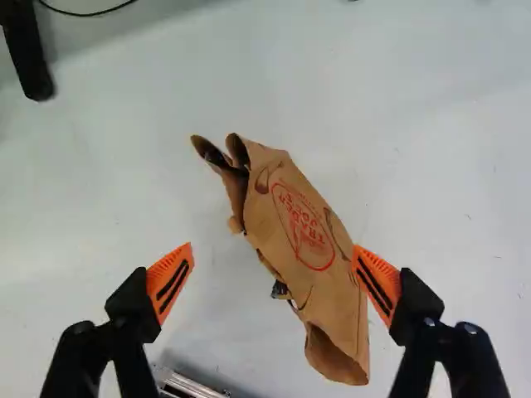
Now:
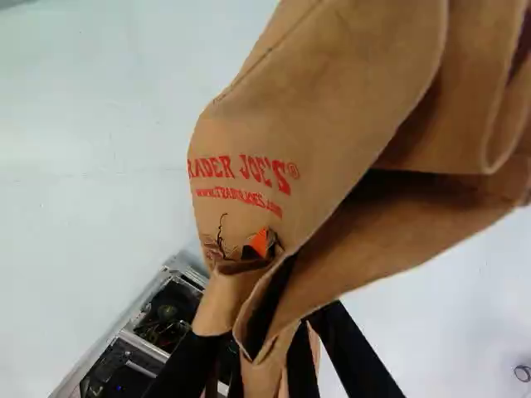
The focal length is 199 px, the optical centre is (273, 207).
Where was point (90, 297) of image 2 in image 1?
out of view
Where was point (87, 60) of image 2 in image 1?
[46, 181]
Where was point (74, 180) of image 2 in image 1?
[51, 295]
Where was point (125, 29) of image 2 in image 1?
[75, 147]
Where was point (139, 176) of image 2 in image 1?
[109, 278]
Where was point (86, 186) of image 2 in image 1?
[62, 299]
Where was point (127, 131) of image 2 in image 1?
[91, 238]
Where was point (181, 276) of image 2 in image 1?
[163, 386]
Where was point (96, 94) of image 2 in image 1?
[59, 210]
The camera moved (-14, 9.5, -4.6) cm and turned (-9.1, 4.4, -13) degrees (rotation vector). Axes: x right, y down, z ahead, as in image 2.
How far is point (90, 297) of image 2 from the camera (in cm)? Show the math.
Same point in image 1: out of view, so can't triangulate
Depth ≈ 66.7 cm
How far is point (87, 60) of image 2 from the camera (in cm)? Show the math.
Same point in image 1: (46, 181)
Lens distortion: too large to triangulate
Depth ≈ 50.7 cm
